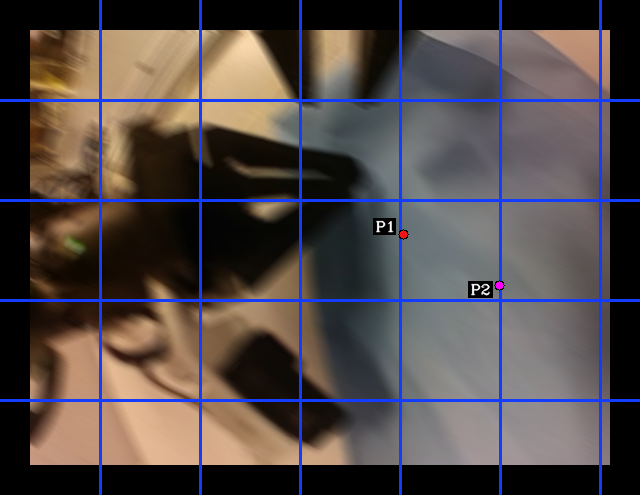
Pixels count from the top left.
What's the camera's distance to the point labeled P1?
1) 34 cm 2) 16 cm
2)
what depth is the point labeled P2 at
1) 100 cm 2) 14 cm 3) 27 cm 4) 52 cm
2)
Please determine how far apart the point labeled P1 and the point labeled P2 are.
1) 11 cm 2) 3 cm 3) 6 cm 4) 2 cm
3)
